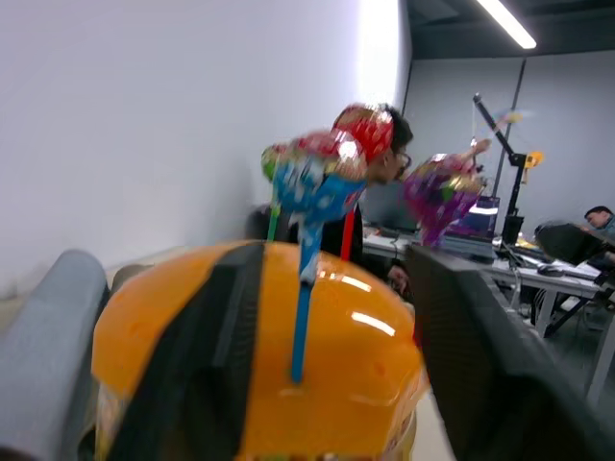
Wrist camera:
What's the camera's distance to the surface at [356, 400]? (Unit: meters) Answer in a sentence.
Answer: From the lens, the surface at [356, 400] is about 0.11 m away.
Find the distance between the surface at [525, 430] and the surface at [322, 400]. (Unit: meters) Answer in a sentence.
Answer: The actual distance between the surface at [525, 430] and the surface at [322, 400] is close to 0.05 m.
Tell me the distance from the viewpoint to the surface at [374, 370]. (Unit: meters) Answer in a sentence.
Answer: The camera sees the surface at [374, 370] at a depth of 0.11 m.
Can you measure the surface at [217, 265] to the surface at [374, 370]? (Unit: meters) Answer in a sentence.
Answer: The vector from the surface at [217, 265] to the surface at [374, 370] has a length of 0.06 m.
